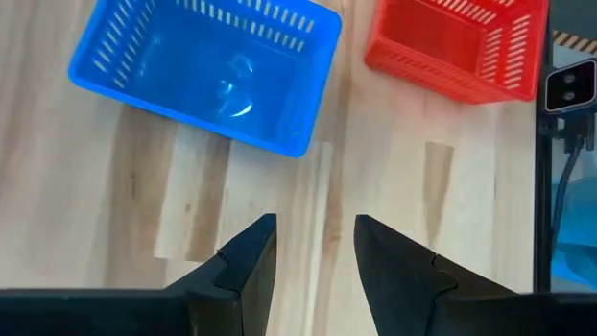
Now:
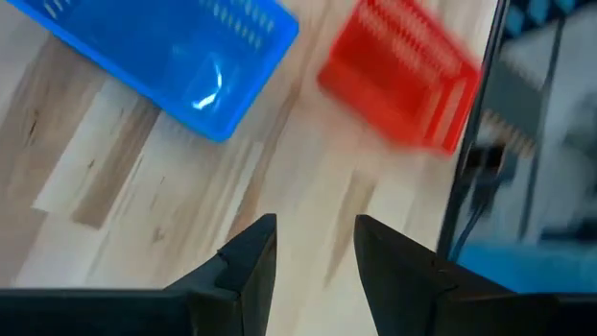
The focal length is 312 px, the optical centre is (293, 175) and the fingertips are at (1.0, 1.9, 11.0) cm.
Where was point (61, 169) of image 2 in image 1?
[166, 219]
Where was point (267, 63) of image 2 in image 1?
[319, 65]
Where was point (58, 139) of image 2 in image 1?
[155, 193]
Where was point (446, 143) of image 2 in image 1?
[524, 85]
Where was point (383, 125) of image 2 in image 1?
[445, 87]
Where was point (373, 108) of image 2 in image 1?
[431, 72]
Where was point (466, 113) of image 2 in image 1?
[540, 43]
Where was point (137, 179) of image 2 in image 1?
[229, 210]
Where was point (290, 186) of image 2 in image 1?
[367, 177]
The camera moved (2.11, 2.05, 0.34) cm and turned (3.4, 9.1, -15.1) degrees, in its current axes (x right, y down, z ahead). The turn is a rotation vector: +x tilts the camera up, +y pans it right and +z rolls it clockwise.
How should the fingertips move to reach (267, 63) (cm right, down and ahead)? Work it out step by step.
Match in image 1: (319, 65)
Lens distortion: small
With the camera's turn undone = (319, 65) rotated by (-3.4, -9.1, 15.1) degrees = (295, 90)
Parallax in x = 295 - 267 = 28 px
Pixels from centre = 295 - 293 = 2 px
Depth = (focal length * move right - pixels from centre * move ahead) / parallax = (312 * 2.11 - 2 * 0.34) / 28 = (658.32 - 0.68) / 28 = 657.64 / 28 = 23.5 cm
Right of the camera = (x - centre x) * depth / focal length = (267 - 293) * 23.5 / 312 = -2.0 cm
Down from the camera = (y - centre y) * depth / focal length = (63 - 175) * 23.5 / 312 = -8.4 cm
Offset = (right, down, depth) - fingertips = (-2.0, -8.4, 23.5) - (1.0, 1.9, 11.0) = (-3.0, -10.3, 12.5) cm
Between the fingers? no
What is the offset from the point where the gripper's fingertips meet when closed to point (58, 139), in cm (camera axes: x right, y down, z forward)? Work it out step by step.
Match in image 1: (155, 193)
Lens distortion: small, but the parallax is too slight for a reliable depth
Depth ~ 21.9 cm
Right of the camera ~ -16.7 cm
Down from the camera ~ -2.6 cm
Offset = (right, down, depth) - fingertips = (-16.7, -2.6, 21.9) - (1.0, 1.9, 11.0) = (-17.7, -4.5, 10.9) cm
Between the fingers? no
